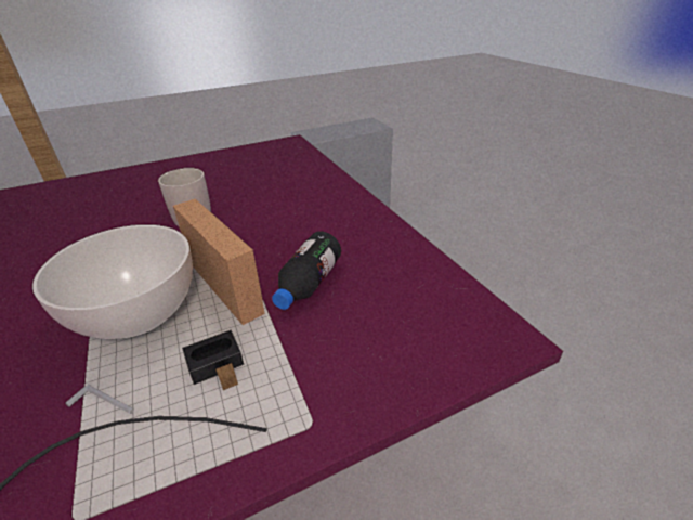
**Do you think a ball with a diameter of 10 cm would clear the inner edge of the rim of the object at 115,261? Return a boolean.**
True

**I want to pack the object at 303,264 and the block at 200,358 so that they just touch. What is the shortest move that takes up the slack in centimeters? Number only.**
8

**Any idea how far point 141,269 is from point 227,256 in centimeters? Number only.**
23

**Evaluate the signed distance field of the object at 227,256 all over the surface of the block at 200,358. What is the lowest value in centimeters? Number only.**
3

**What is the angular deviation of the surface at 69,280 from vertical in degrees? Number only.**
17

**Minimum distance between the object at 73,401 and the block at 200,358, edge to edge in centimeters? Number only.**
7

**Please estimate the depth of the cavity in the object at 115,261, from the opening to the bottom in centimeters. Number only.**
11

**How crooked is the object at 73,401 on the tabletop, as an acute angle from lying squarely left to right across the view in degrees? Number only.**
26

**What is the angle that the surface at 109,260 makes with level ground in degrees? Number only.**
69

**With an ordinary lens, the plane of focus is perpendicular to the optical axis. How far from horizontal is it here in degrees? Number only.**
54

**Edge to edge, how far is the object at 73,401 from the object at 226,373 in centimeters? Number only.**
11

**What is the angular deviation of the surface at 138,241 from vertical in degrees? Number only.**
8

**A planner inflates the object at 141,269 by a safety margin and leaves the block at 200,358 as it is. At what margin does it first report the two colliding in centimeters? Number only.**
5

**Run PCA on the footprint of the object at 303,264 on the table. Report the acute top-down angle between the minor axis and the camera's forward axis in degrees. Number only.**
67

